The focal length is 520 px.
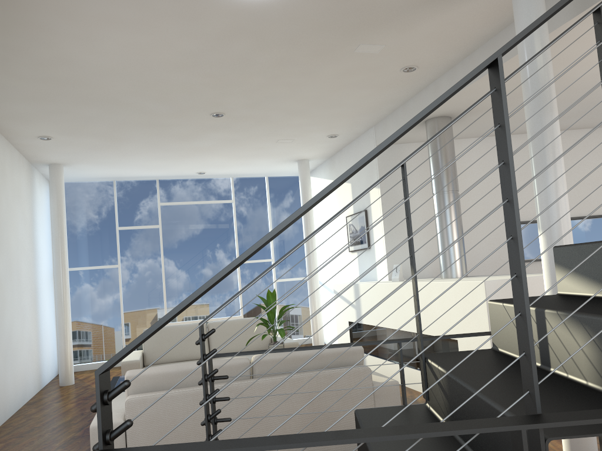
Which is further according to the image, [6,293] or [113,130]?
[113,130]

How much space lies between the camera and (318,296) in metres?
6.40

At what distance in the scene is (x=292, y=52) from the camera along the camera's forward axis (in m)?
3.36

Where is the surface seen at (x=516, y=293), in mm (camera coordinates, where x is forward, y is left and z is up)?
(916, -379, -95)

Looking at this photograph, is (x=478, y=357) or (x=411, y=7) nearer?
(x=478, y=357)

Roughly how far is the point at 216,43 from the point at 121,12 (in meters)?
0.61

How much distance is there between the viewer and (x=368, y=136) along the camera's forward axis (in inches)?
212

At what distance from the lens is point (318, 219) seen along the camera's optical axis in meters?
7.14

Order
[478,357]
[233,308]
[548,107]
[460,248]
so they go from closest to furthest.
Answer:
[478,357]
[548,107]
[460,248]
[233,308]

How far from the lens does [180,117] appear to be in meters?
4.49

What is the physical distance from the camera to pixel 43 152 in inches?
206

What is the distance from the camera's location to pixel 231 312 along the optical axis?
714 centimetres

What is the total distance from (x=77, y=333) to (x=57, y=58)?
4332 millimetres

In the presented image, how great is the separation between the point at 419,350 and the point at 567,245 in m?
0.59

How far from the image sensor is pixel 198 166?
21.0ft

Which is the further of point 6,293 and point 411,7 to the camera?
point 6,293

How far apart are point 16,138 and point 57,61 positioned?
1816 millimetres

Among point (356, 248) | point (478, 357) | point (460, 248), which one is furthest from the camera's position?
point (356, 248)

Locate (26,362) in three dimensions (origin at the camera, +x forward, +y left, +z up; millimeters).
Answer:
(4929, 2594, -1169)

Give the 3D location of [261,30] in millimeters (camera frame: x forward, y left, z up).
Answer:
(3033, 228, 1214)

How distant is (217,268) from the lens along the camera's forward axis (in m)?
7.14

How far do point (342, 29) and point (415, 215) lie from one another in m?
2.48

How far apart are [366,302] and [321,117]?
1.77 meters
